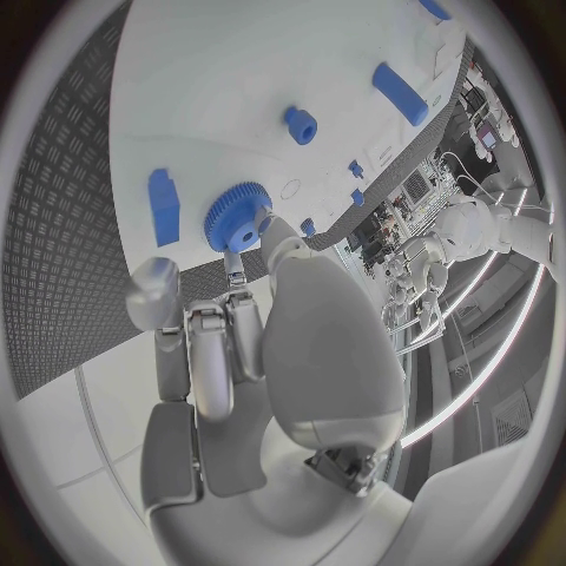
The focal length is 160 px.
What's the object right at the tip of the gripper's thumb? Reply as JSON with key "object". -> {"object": "gear"}
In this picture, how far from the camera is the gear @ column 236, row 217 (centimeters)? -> Around 11.4 cm.
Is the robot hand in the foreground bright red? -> No, it's grey and white.
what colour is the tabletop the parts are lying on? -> white
